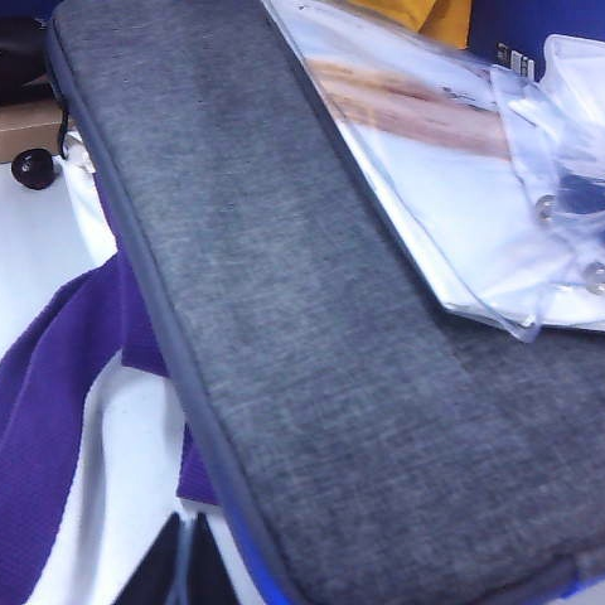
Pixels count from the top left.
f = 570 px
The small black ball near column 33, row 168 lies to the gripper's left.
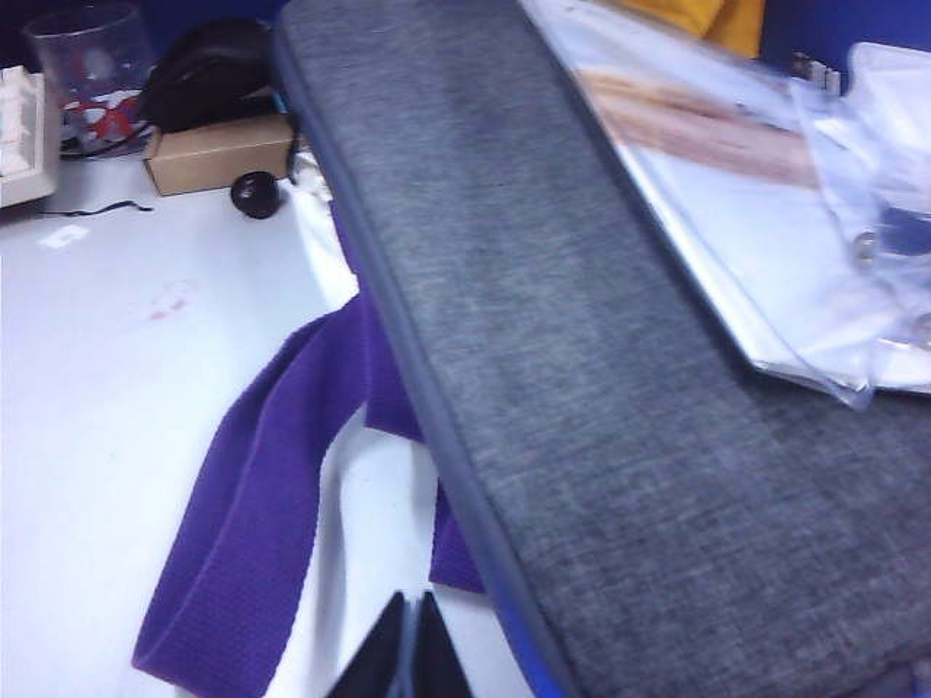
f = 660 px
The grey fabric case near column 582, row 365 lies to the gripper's right.
